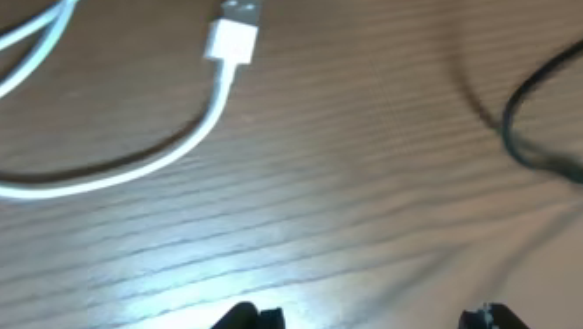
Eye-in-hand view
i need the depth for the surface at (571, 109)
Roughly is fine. 25 centimeters
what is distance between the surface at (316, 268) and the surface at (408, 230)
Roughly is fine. 4 centimeters
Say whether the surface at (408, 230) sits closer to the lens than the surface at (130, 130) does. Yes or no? no
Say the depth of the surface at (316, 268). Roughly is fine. 23 centimeters
